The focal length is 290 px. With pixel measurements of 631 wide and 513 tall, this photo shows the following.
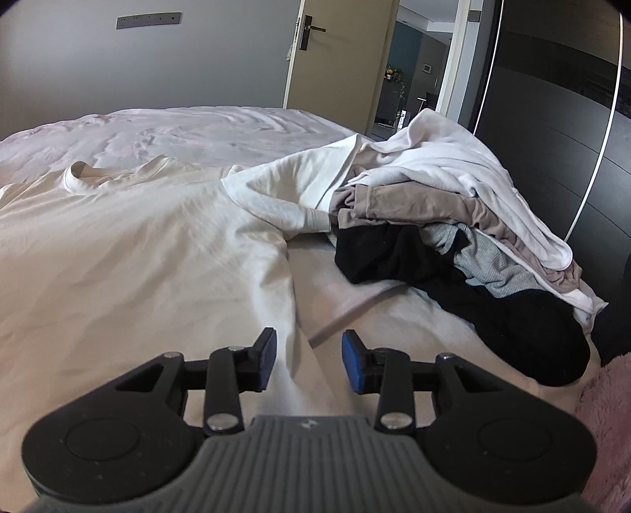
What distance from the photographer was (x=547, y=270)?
0.881ft

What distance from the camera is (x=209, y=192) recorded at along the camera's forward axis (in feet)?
1.024

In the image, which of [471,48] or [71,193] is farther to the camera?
[471,48]

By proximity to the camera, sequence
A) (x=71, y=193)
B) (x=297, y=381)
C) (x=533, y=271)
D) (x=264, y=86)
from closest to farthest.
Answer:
(x=297, y=381) < (x=533, y=271) < (x=71, y=193) < (x=264, y=86)

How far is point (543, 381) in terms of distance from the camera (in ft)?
0.617

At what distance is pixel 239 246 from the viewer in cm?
26.1

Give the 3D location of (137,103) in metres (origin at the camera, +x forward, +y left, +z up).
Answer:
(1.449, 1.112, 1.043)

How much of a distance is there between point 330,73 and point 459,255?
6.528 feet

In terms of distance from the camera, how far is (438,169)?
0.285 meters

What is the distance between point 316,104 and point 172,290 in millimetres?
2015

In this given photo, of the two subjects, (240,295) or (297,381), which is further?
(240,295)

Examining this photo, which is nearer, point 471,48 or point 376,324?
point 376,324

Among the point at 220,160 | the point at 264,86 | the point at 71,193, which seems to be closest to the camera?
the point at 71,193

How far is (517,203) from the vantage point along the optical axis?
276mm

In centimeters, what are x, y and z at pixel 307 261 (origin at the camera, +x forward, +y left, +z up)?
(28.4, 0.2, 0.4)

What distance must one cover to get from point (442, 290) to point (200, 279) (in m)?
0.220

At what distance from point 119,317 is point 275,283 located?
0.127 metres

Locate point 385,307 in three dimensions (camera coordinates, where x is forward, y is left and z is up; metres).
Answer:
(0.249, -0.065, -0.036)

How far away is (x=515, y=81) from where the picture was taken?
3.501ft

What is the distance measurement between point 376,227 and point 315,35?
193.4 cm

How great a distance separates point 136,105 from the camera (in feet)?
4.767

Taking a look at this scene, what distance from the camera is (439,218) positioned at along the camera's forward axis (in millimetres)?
272
